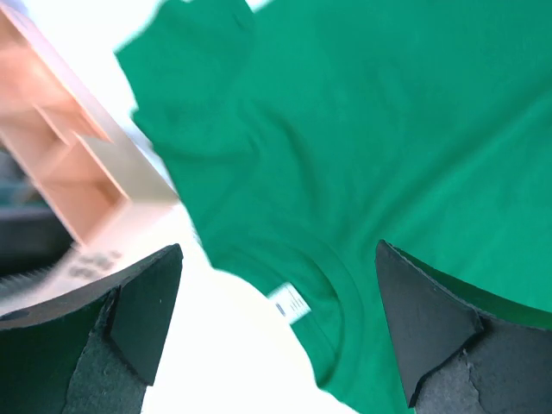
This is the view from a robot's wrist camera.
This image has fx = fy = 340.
> Determine how far the end effector tips are from the green cloth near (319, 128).
Around 20.5 centimetres, I'd say.
